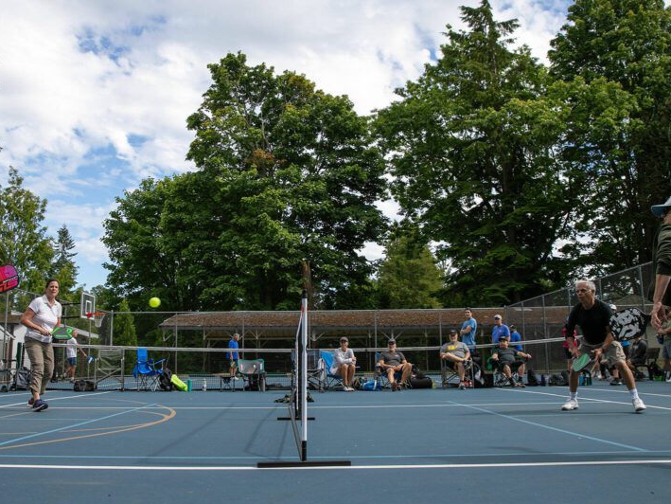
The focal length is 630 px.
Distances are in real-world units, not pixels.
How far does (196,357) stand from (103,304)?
29.0 m

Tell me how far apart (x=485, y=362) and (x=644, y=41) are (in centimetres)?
2035

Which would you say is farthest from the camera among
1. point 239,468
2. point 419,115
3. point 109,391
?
point 419,115

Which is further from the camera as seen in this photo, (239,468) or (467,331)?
(467,331)

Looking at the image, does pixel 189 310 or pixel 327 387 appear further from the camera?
pixel 189 310

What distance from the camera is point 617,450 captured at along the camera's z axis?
497 cm

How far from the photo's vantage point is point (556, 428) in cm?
655

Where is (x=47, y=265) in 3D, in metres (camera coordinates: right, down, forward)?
(-22.20, 1.06, 47.03)

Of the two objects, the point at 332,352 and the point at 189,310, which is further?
the point at 189,310

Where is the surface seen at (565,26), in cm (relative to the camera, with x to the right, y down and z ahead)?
(1265, -1247, 3531)

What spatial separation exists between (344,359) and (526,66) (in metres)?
24.1

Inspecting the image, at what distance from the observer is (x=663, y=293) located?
428 cm

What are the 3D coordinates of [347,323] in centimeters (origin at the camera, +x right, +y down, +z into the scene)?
(49, 299, 2629)

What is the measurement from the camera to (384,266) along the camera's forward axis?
196 ft

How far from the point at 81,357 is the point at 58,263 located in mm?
43045

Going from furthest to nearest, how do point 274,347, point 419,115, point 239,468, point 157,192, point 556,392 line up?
point 157,192
point 419,115
point 274,347
point 556,392
point 239,468

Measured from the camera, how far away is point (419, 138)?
33.9 metres

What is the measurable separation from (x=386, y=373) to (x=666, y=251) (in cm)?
1374

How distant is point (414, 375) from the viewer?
58.6 ft

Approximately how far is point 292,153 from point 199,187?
5.78 meters

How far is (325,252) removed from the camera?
33.8m

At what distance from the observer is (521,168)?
33.5m

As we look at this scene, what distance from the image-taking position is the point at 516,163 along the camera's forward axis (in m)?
33.6
